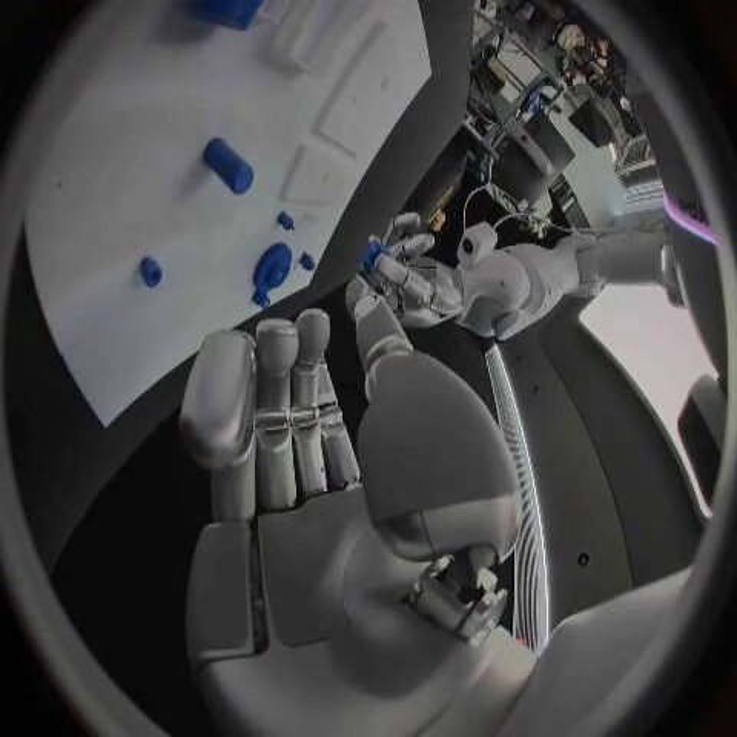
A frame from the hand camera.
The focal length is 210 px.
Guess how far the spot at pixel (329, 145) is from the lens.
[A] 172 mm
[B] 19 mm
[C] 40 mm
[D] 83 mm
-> A
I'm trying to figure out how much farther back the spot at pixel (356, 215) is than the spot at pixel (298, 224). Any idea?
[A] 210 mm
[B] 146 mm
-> B
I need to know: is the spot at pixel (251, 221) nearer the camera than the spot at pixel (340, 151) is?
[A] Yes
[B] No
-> A
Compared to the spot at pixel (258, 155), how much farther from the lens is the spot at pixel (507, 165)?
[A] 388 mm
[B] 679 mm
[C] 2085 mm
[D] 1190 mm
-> B
